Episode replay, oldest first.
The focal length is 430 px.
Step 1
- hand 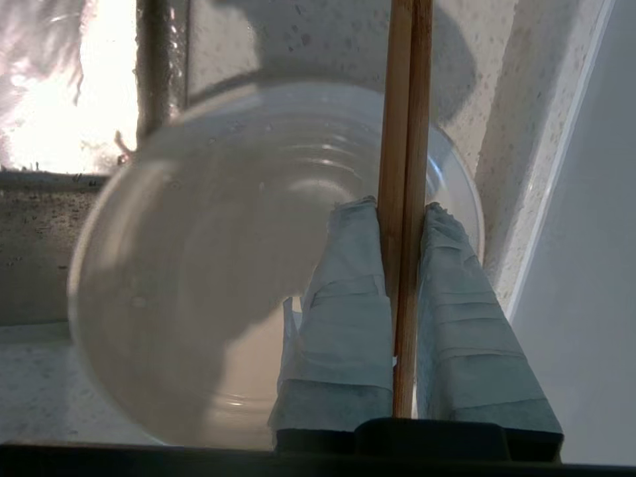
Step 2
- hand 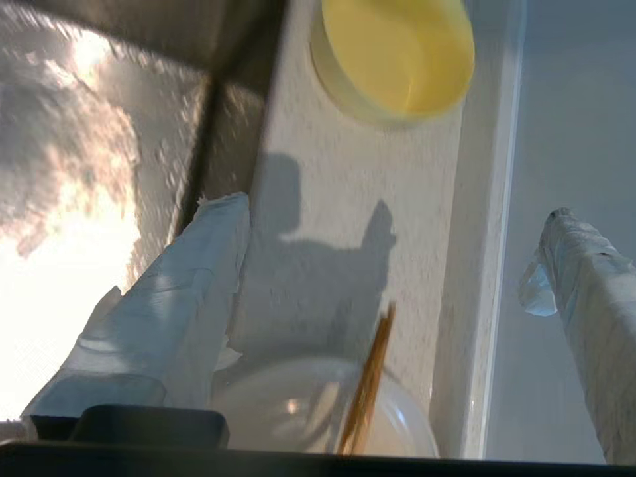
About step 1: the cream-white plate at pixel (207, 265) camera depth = 0.216 meters.
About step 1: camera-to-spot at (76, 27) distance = 0.182 meters.
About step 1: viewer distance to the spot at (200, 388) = 0.234 meters.
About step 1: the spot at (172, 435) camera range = 0.216 meters.
